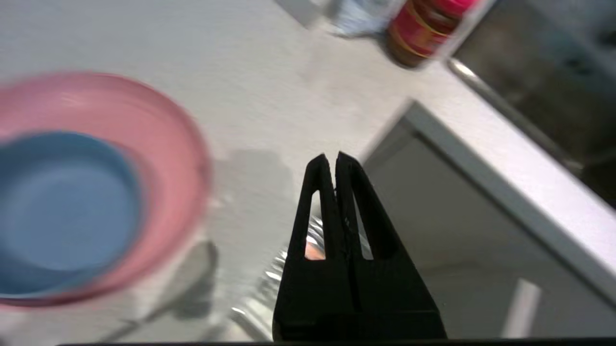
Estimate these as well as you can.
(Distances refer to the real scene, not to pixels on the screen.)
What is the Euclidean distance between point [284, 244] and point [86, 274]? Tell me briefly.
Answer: About 16.7 cm apart.
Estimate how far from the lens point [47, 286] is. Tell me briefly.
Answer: Roughly 24.3 cm.
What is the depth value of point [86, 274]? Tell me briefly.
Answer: Somewhere near 25.5 cm.
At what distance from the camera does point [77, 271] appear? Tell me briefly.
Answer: 25.4 cm, roughly.
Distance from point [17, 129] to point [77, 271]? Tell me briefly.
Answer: Estimated: 14.3 cm.
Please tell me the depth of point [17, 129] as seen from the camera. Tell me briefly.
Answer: Somewhere near 28.1 cm.
